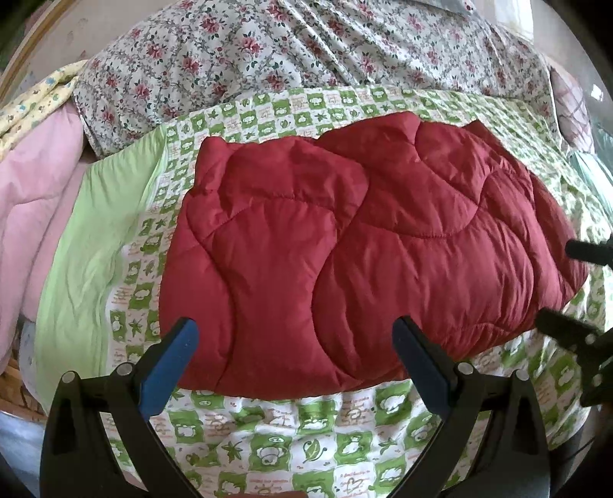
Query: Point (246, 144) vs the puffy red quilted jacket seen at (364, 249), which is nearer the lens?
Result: The puffy red quilted jacket seen at (364, 249)
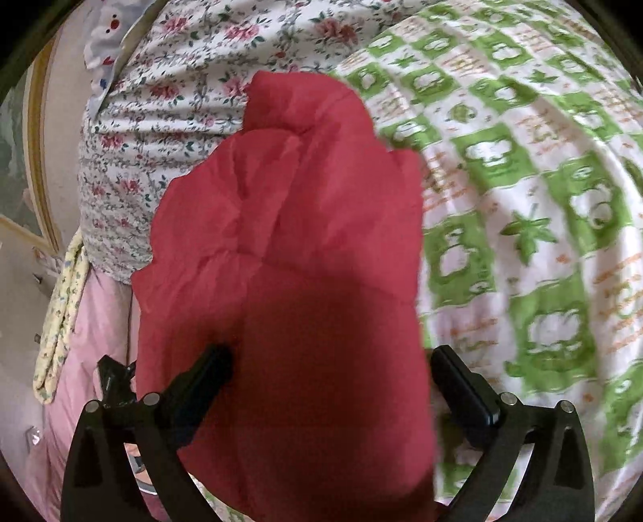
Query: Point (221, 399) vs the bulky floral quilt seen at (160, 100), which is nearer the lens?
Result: Point (221, 399)
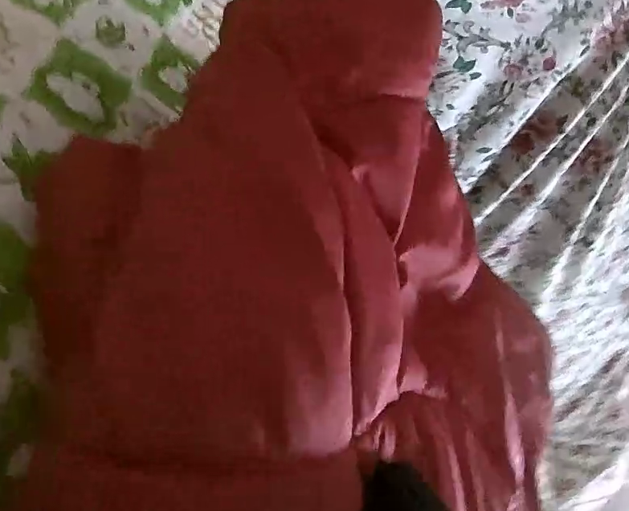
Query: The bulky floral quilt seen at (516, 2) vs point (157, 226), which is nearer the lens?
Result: Point (157, 226)
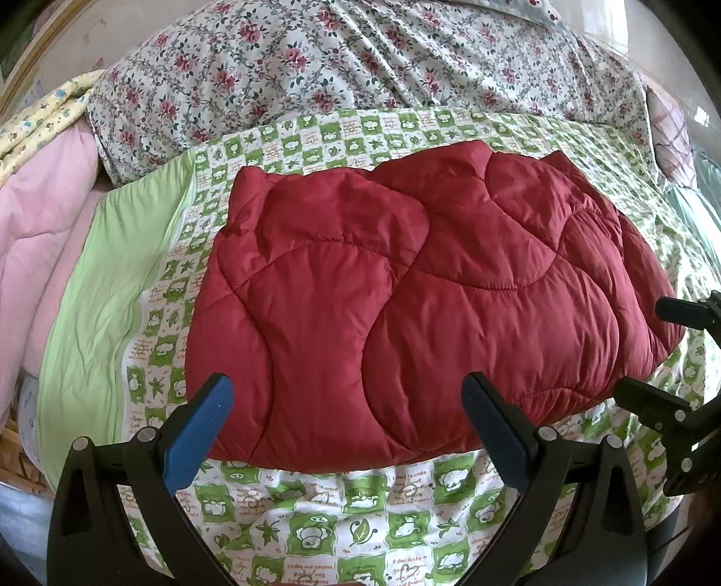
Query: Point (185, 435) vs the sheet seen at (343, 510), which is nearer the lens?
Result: Point (185, 435)
